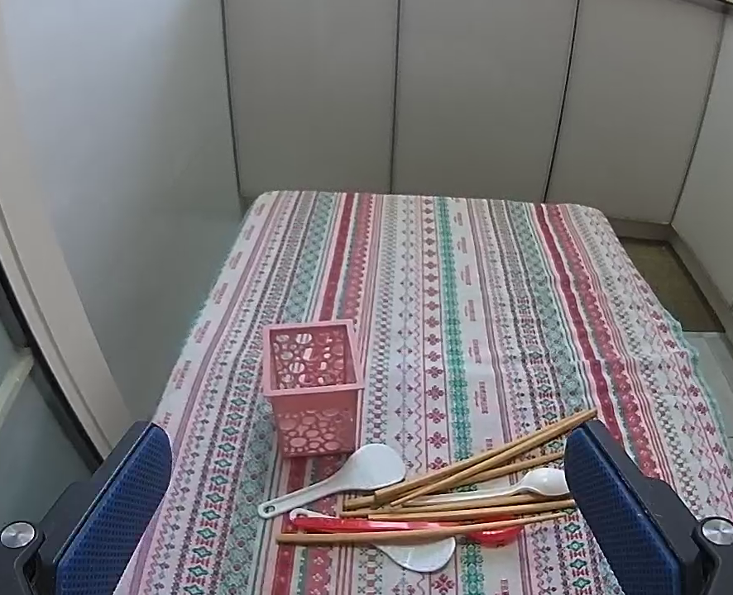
The camera is separated from point (108,32) by 57.8 centimeters.
Along the camera's viewing axis, point (323,130) is 117.7 centimeters out.
Point (352,552) is at a depth of 37.4 centimeters.
In this image, the depth of point (226,583) is roughly 34.2 centimeters.
